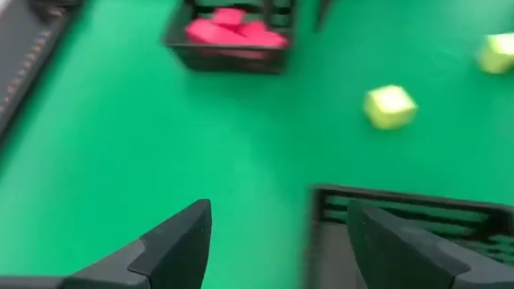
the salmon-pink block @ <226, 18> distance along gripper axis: 33.8 cm.
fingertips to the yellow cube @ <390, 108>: 25.1 cm.
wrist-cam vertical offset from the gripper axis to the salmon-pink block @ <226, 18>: 9.9 cm up.
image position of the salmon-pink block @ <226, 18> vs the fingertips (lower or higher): Higher.
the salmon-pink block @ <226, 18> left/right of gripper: Left.
